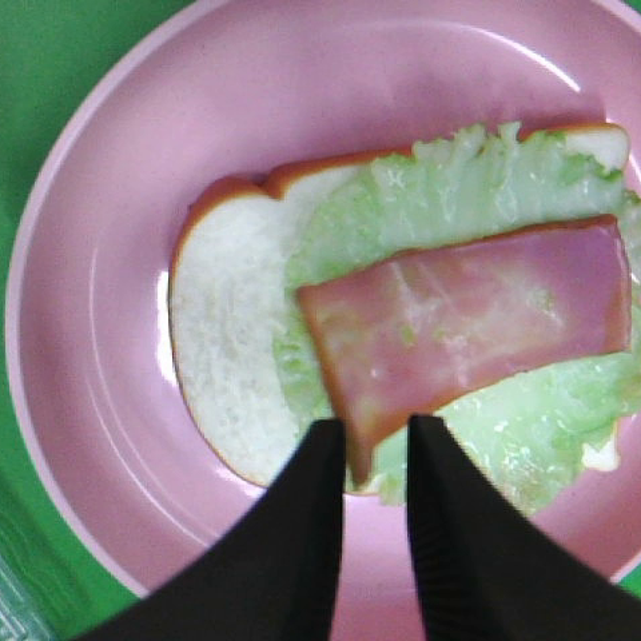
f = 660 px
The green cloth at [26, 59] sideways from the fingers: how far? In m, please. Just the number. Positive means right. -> -0.092
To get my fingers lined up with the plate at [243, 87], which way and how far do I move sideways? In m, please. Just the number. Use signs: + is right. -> -0.033
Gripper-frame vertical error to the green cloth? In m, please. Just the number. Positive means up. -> 0.067
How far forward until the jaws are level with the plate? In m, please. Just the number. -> 0.082
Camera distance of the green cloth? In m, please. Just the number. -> 0.179
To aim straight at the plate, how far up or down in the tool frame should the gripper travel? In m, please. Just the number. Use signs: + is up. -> 0.061
